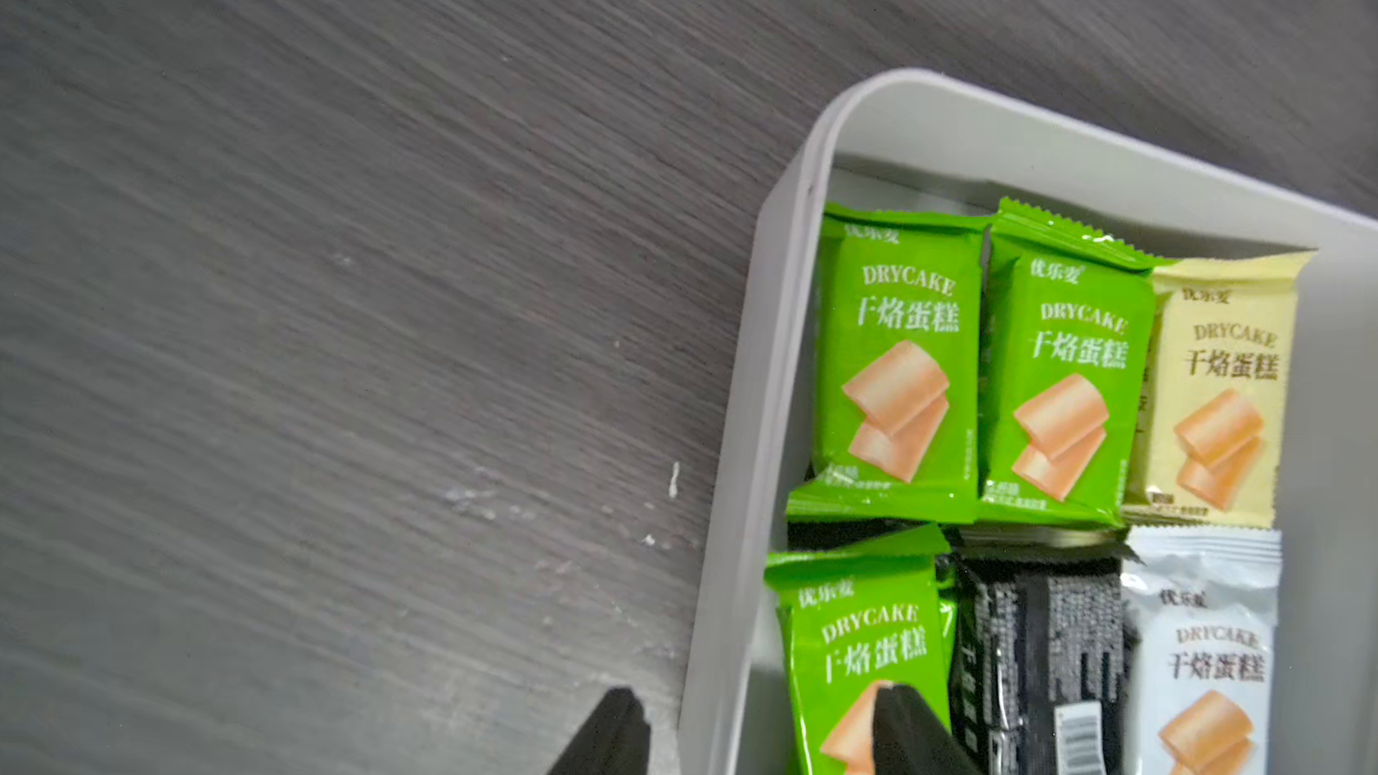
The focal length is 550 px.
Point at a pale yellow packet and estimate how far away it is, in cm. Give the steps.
Location: (1213, 402)
Opposite edges: (1146, 376), (1285, 393)
Size in the image = sqrt((1285 - 1146)**2 + (393 - 376)**2) = 140 px
True size ~ 4.3 cm
Distance = focal length * true size / size in the image = 550 * 4.3 / 140 = 16.9 cm
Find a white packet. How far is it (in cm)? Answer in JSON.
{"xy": [1202, 579], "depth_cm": 16.1}
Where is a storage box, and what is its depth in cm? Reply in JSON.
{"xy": [1202, 211], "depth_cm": 14.9}
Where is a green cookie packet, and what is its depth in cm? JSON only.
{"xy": [858, 597], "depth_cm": 14.0}
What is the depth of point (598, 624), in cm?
15.9
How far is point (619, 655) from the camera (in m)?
0.161
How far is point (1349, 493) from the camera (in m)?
0.165
